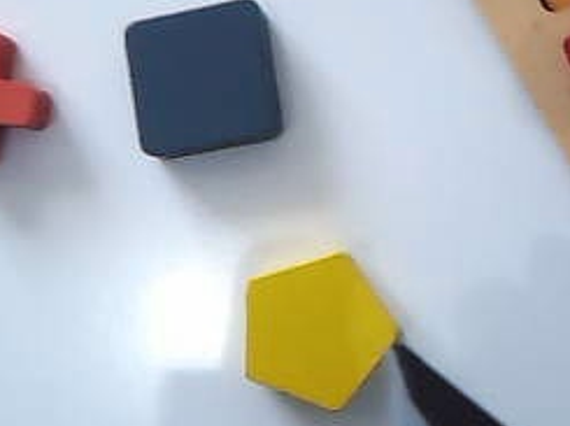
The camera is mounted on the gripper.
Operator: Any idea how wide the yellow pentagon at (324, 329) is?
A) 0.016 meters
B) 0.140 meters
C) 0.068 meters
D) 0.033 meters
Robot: D
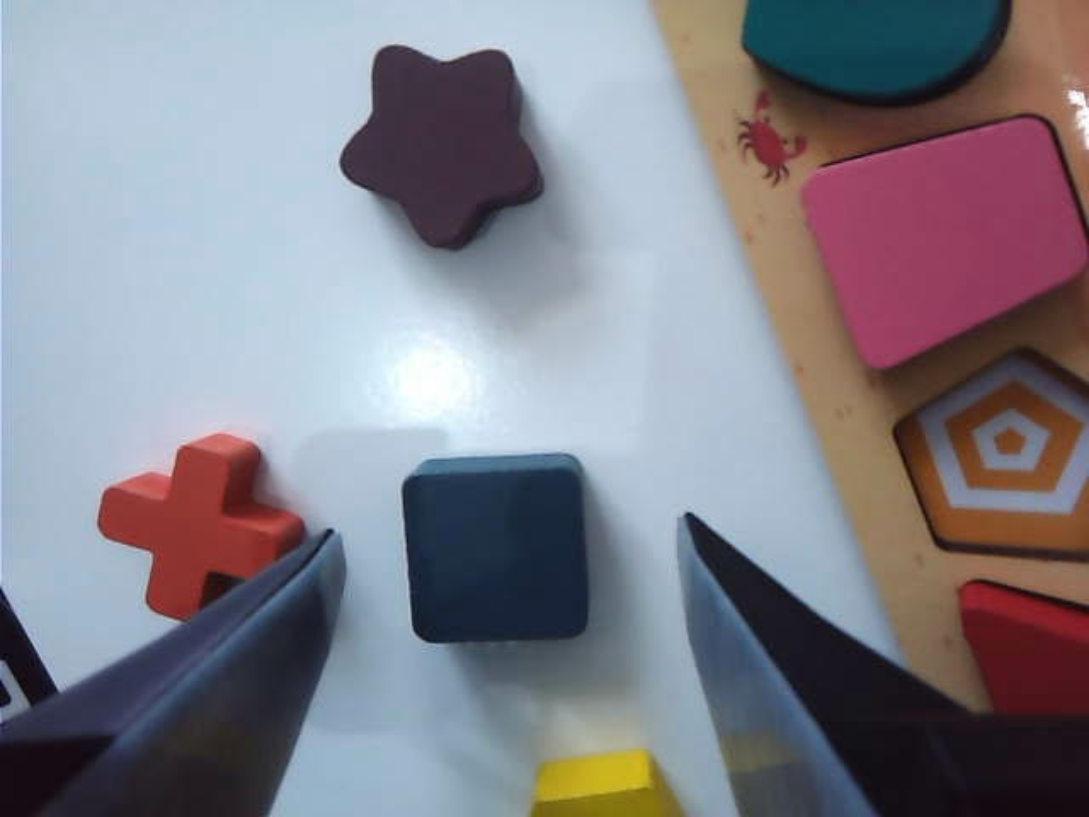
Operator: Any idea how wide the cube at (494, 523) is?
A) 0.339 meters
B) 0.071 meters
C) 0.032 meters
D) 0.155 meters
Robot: C
